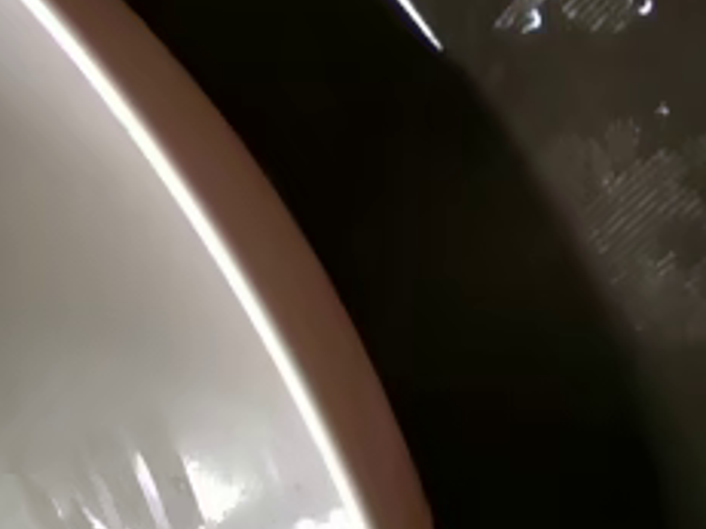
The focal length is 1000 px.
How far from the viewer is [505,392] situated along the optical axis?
0.287 ft

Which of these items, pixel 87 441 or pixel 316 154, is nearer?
pixel 316 154

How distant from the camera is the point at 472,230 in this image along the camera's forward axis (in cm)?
8.5

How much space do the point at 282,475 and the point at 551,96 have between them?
0.155 feet

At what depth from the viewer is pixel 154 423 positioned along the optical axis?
0.110 metres

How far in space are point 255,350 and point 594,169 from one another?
0.126ft

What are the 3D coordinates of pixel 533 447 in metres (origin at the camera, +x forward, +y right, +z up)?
(0.087, 0.016, -0.017)

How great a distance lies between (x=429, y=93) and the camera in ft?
0.273

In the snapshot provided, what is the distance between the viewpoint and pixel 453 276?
0.285 ft

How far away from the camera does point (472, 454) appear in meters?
0.091

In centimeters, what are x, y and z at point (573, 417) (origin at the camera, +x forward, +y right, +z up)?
(8.5, 1.9, -1.3)

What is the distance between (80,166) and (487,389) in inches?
1.85

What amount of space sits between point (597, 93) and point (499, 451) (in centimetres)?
3.3

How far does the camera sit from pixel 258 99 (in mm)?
92

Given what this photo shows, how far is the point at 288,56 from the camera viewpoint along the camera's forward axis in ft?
0.293

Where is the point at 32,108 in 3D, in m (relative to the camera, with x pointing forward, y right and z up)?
(0.105, -0.032, 0.015)

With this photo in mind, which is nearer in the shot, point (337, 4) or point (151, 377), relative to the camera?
point (337, 4)

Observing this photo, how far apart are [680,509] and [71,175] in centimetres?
6.8

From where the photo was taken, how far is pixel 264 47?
0.090 metres

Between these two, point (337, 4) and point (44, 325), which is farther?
point (44, 325)
